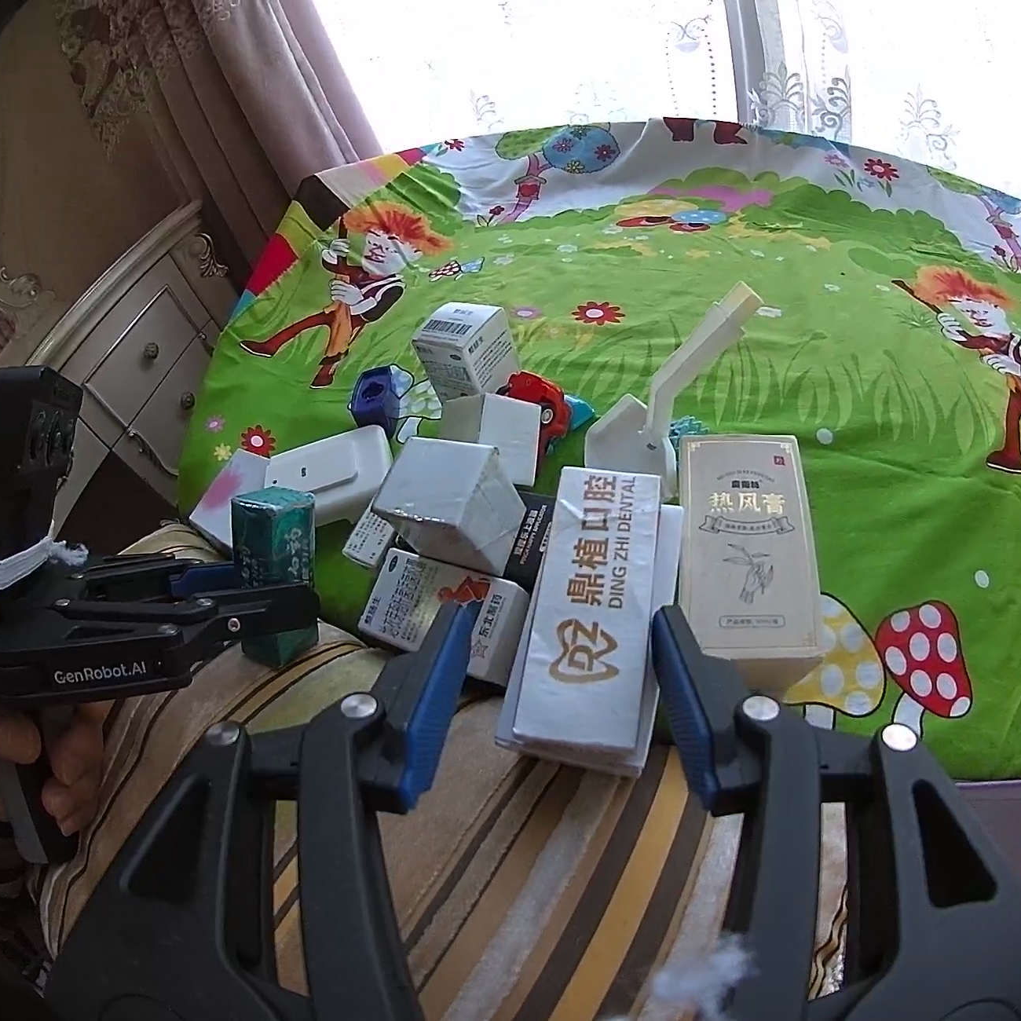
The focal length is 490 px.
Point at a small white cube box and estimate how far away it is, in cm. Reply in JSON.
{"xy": [491, 419], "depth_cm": 21.3}
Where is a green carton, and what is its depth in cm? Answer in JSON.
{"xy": [272, 522], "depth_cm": 15.6}
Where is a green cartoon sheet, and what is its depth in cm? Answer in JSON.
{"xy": [971, 370], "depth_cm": 24.6}
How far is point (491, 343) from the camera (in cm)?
25.5
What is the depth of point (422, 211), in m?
0.500
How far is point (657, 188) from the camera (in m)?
0.489
